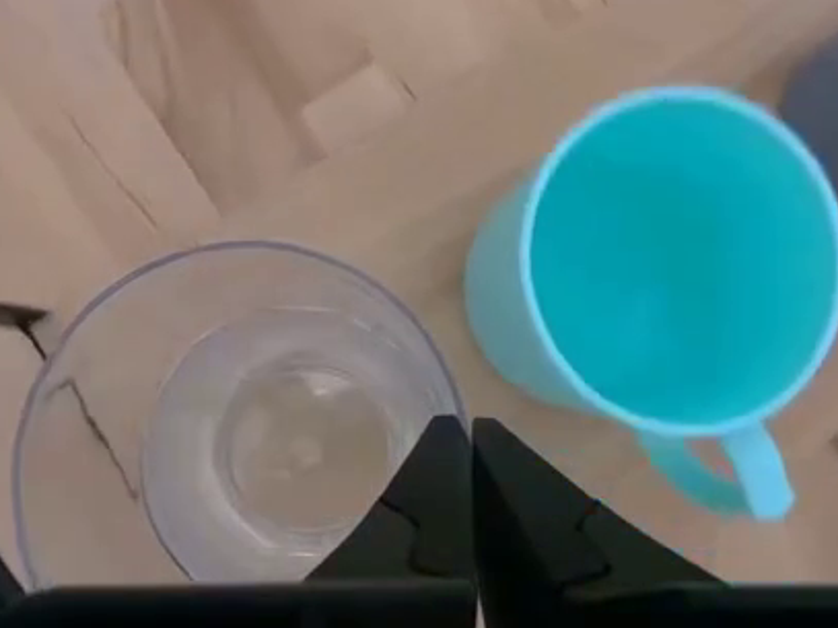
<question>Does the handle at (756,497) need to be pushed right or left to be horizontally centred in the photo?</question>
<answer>left</answer>
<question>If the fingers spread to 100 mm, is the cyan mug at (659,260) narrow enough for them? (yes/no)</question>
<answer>Yes.</answer>
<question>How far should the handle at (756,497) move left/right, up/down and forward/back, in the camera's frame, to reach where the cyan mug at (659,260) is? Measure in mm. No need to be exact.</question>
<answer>4 left, 68 up and 61 forward</answer>
